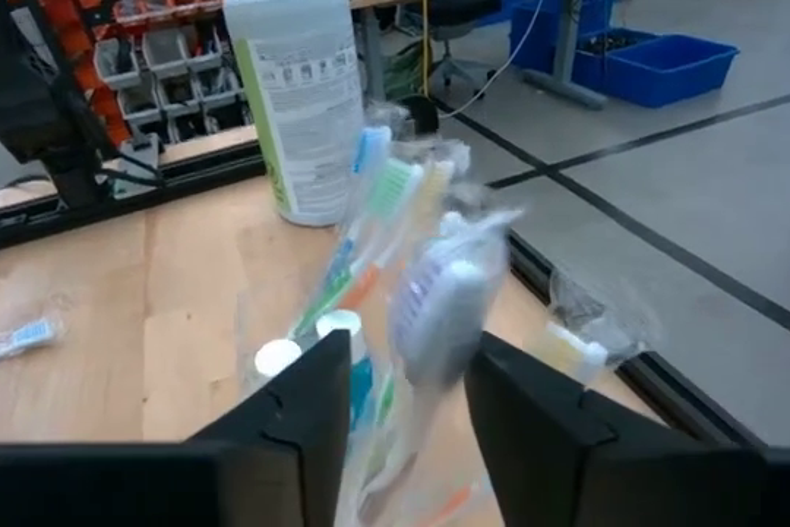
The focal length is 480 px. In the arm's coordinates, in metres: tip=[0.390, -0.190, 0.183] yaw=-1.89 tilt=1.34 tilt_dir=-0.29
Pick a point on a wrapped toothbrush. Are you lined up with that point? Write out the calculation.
Wrapped toothbrush: pixel (439, 306)
Where the gripper would land if it went straight down: (405, 346)
Gap right in the image ≈ 0.007 m
Gap up in the image ≈ -0.008 m (as if seen from straight overhead; perspective puts the point's pixel above the landing spot)
Image right, in the arm's axes = (cos(yaw), sin(yaw)) = (cos(-1.89), sin(-1.89)) = (-0.314, -0.949)
Image up, in the arm's axes = (-sin(yaw), cos(yaw)) = (0.949, -0.314)
Move = gap right × image right + gap up × image up = 0.007 × (-0.314, -0.949) + (-0.008) × (0.949, -0.314) = (-0.010, -0.004) m
Target = tip + move = (0.390, -0.190) + (-0.010, -0.004) = (0.380, -0.194) m
Distance to move = √((-0.010)² + (-0.004)²) = 0.011 m
Lined up (within 0.02 m)? 0.011 < 0.02, so yes
